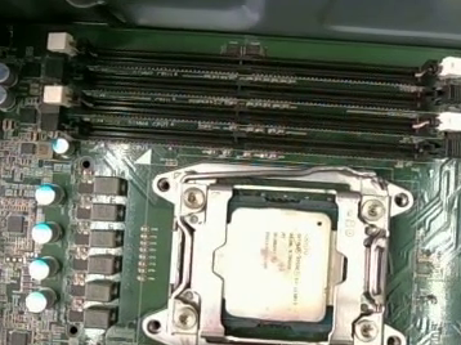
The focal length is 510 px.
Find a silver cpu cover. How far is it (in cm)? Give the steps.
Pixel: (278, 264)
Edge pixels: (172, 257), (386, 268)
Size in the image = √((386 − 172)² + (268 − 257)²) = 214 px
True size ≈ 8.2 cm
Depth = focal length × true size / size in the image = 510 × 8.2 / 214 = 19.5 cm
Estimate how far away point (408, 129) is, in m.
0.20
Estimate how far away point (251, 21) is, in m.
0.20
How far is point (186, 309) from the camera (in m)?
0.19
